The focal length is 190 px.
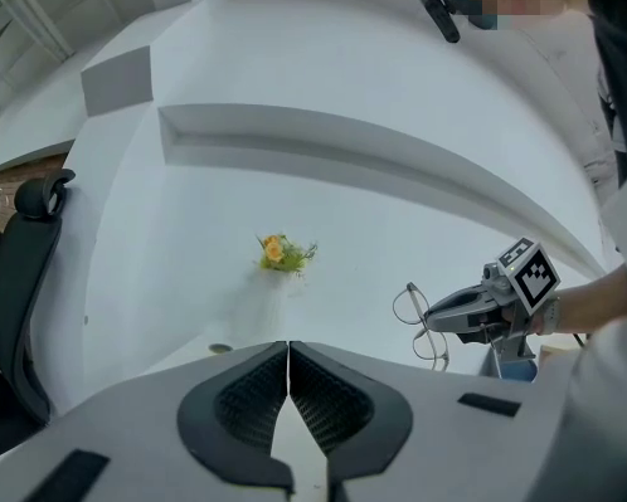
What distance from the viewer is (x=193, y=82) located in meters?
0.466

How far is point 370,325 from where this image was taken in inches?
24.22

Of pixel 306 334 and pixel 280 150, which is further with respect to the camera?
pixel 280 150

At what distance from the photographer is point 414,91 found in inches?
24.21

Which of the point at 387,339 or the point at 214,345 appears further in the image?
the point at 387,339

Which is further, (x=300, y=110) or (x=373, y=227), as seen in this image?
(x=373, y=227)

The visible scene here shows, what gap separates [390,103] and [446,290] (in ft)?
2.364

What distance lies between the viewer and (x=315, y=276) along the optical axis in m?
0.609

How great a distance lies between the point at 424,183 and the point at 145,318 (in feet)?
3.921

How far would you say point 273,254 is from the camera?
16.71 inches

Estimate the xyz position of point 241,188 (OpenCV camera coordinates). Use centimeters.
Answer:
(-24.8, -22.0, 60.8)

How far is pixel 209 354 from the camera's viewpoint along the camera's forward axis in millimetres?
401

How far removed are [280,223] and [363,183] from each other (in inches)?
13.52

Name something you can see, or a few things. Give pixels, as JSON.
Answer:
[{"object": "glasses", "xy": [424, 334]}]

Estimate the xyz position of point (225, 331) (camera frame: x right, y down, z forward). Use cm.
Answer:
(-27.0, 26.0, 53.7)

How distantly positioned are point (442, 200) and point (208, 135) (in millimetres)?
1004

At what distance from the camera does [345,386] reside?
6.5cm

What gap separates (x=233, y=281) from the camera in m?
0.564
